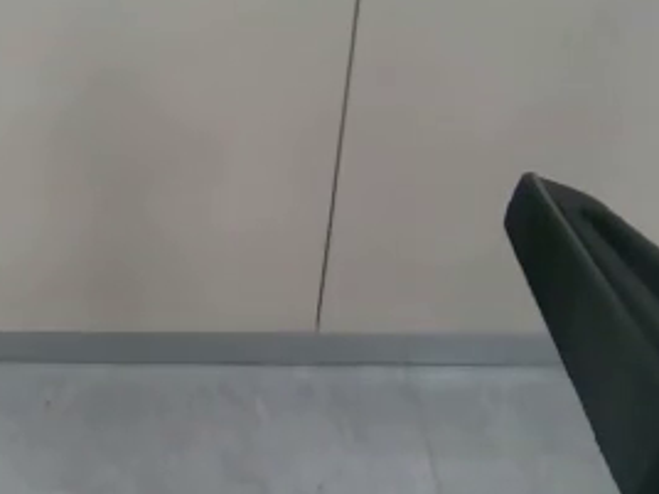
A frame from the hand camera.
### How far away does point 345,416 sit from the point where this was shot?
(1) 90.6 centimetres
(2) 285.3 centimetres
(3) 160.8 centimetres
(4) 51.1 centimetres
(1)

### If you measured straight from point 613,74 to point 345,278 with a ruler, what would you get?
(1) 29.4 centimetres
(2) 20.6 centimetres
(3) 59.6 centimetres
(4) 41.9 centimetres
(1)

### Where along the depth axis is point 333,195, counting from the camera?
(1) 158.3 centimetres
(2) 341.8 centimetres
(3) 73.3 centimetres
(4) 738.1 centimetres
(3)

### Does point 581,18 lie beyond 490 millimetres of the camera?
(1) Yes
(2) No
(1)

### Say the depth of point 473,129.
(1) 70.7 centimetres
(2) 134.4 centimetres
(1)

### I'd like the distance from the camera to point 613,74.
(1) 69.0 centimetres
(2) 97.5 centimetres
(1)

